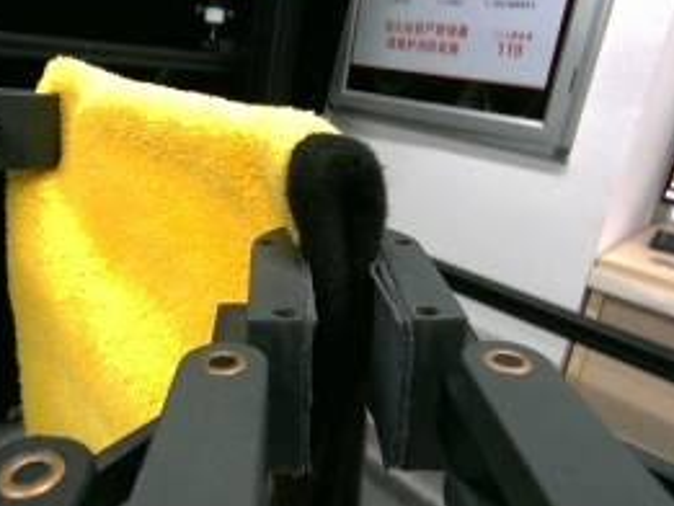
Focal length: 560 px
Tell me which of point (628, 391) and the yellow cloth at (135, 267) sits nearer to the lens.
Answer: yellow cloth at (135, 267)
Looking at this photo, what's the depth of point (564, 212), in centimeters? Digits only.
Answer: 120.1
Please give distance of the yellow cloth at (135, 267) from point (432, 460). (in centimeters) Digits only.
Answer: 11.2
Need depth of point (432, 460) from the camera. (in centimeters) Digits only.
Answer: 8.5
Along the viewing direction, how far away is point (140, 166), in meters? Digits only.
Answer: 0.157
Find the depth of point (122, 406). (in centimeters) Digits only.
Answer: 15.9
